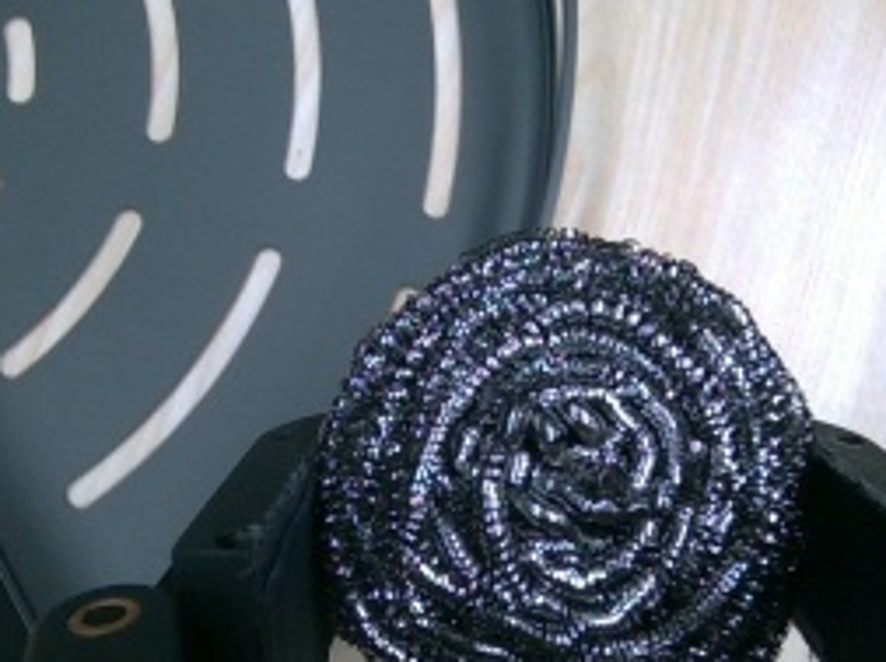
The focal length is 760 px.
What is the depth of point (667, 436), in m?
0.08
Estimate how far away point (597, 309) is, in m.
0.08
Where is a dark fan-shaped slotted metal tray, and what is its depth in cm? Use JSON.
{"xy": [33, 145], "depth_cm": 21.2}
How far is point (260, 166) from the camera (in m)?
0.21
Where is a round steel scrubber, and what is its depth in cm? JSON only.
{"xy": [569, 425], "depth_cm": 8.0}
